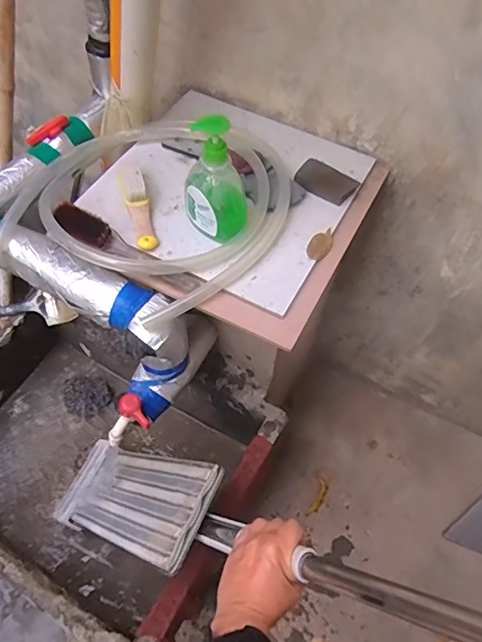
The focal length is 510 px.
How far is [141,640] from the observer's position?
0.71 meters

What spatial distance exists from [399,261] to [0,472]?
0.89 m

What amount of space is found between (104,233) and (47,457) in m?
0.57

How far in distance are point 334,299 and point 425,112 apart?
0.50 meters

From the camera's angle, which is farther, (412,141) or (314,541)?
(314,541)

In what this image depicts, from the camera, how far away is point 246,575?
0.50 metres

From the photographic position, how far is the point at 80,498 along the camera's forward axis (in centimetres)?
91.4

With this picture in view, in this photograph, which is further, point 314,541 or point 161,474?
point 314,541

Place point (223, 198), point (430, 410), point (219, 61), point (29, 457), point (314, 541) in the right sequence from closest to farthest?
point (223, 198) < point (219, 61) < point (29, 457) < point (314, 541) < point (430, 410)

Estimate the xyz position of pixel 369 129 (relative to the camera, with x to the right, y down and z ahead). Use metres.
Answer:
(0.202, -0.301, 0.800)

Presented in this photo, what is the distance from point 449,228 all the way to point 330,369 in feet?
1.96

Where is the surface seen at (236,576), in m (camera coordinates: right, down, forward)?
(-0.004, 0.257, 0.511)

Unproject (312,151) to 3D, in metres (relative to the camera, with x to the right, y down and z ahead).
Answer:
(0.116, -0.277, 0.834)

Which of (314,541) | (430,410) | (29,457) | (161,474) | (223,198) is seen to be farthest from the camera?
(430,410)

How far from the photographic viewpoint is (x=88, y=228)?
691 millimetres

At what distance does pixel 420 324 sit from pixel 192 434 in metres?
0.54

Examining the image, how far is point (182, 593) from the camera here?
746mm

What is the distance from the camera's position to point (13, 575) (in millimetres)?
755

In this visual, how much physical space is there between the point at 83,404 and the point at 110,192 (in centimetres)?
51.6

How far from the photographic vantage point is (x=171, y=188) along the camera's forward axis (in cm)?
77.5

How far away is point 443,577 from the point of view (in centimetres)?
112.6

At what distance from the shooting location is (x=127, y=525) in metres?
0.75
